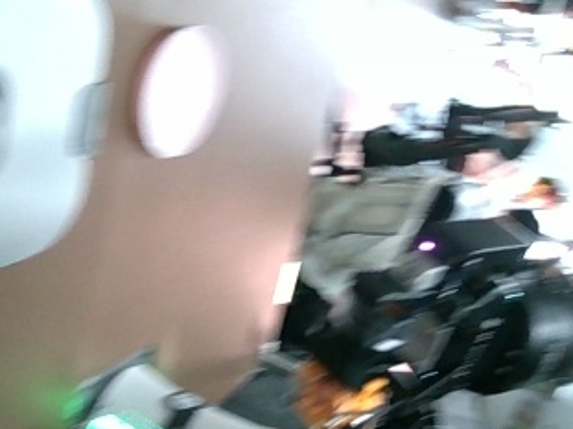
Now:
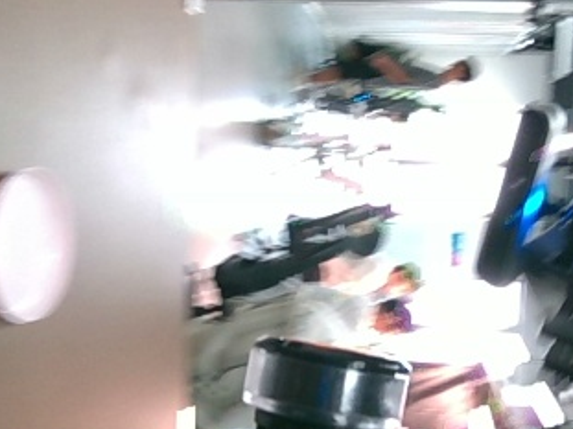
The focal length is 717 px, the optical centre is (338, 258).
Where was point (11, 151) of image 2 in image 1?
[186, 8]
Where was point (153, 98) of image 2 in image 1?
out of view
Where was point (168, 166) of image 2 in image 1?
[328, 38]
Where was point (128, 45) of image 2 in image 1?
out of view
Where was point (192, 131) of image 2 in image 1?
[360, 7]
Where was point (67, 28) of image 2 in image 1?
out of view
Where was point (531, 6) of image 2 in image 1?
out of view
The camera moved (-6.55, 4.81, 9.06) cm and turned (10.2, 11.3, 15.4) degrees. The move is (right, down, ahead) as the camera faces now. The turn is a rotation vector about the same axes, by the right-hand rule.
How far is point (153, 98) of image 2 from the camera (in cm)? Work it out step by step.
Same point in image 1: out of view, so can't triangulate
Depth by eye ≈ 131.3 cm
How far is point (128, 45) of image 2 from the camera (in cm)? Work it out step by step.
Same point in image 1: out of view, so can't triangulate
Depth by eye ≈ 118.1 cm
